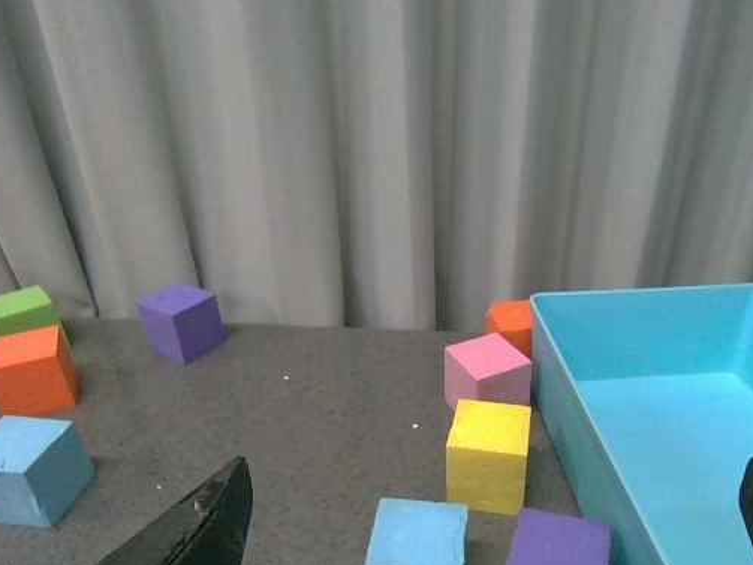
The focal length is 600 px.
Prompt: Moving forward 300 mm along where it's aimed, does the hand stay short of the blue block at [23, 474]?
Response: No

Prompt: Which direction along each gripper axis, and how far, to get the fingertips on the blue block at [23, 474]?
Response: Left 0.300 m; down 0.222 m; forward 0.237 m

